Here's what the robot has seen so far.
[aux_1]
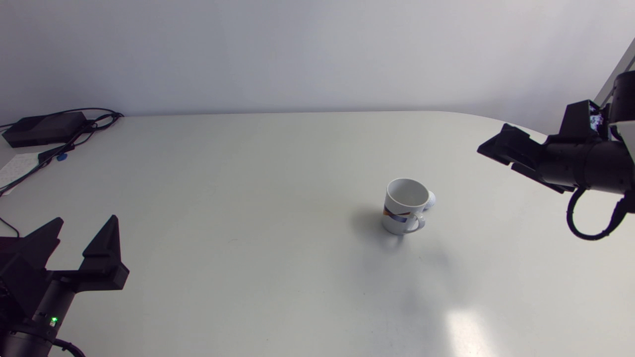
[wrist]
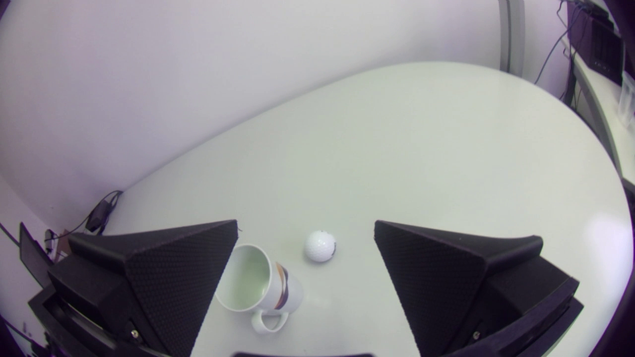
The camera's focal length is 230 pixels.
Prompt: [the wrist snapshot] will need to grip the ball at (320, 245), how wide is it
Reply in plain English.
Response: Around 4.0 centimeters, I'd say.

